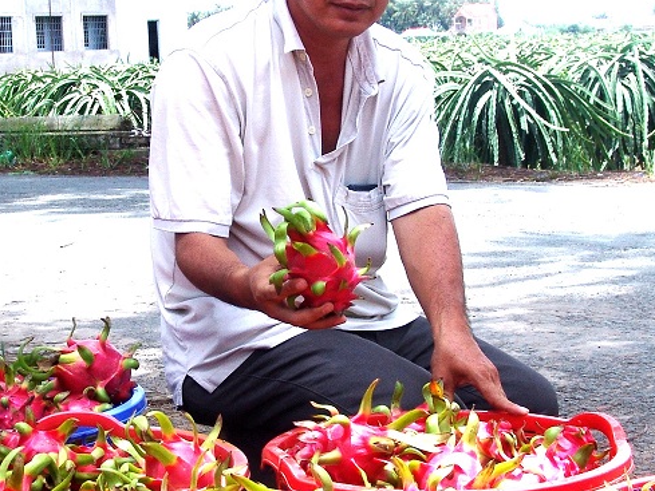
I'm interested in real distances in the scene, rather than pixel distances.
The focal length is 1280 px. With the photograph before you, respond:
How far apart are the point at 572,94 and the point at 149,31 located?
29.1m

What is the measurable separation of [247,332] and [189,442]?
0.69 m

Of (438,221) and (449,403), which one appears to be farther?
(438,221)

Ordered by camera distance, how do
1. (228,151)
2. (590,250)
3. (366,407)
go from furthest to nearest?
(590,250)
(228,151)
(366,407)

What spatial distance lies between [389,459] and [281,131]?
1.04 m

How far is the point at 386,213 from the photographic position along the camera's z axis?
3.26 meters

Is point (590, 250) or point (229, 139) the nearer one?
point (229, 139)

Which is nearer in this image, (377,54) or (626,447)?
(626,447)

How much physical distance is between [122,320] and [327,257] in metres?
3.42

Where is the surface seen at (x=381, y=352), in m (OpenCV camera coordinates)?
(0.12, 0.24, 2.84)

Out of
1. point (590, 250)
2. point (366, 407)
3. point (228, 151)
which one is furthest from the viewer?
point (590, 250)

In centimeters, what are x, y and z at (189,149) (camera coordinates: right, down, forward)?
(-31, -22, 286)

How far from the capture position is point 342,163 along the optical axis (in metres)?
3.19

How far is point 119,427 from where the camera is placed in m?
2.48

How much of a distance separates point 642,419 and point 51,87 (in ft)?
43.7

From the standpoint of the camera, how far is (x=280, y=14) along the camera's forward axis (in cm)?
303

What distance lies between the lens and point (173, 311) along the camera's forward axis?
3.06m

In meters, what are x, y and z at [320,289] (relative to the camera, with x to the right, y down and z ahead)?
(-0.01, 0.08, 2.25)

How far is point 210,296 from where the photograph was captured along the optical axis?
293 centimetres

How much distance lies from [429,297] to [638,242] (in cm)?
483

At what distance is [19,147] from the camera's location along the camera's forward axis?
1414 centimetres

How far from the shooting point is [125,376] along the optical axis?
2.93 meters

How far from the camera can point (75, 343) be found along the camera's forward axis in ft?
9.78
